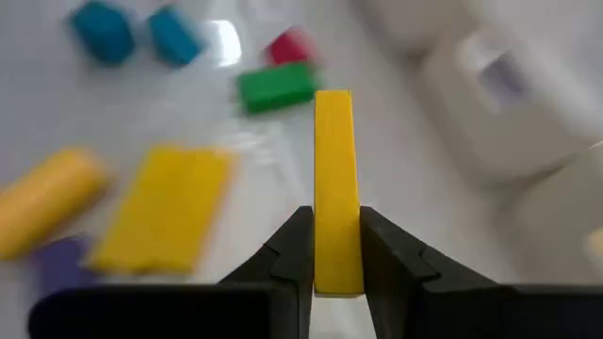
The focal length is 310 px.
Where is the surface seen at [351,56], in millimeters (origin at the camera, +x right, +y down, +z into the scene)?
(47, -101, 269)

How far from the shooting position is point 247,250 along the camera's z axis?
17.6 cm

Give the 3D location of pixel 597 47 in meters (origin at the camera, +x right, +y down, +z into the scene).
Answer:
(0.284, -0.116, 0.288)

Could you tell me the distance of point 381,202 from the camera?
20.3cm

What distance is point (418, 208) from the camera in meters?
0.205

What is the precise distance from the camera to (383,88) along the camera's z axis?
255 mm

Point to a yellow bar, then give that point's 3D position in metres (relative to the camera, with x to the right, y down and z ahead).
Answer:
[335,188], at (0.012, 0.006, 0.099)

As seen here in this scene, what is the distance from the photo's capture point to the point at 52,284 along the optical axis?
5.63 inches

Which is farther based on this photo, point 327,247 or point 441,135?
point 441,135

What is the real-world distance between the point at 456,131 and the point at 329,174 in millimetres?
181

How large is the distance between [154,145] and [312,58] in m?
0.146

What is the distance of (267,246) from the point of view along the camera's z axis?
74 mm

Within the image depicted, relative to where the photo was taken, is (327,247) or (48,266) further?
(48,266)

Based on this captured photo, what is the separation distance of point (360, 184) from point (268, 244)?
0.141m

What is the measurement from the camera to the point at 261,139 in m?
0.214

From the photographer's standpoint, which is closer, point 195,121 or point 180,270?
point 180,270

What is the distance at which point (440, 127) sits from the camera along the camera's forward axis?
24.2 cm

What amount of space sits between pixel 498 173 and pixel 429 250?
0.190 meters
